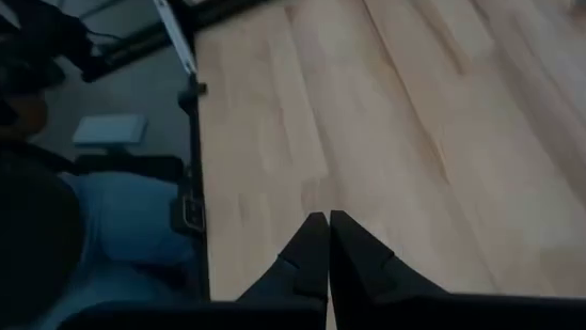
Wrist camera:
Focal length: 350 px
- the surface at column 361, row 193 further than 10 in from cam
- Yes.
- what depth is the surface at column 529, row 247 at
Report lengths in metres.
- 0.364 m.
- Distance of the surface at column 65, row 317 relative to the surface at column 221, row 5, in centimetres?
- 74.1 cm.
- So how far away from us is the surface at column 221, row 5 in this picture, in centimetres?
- 71.1 cm.
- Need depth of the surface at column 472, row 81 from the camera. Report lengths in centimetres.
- 46.8 cm.
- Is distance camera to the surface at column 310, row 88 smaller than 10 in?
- No.
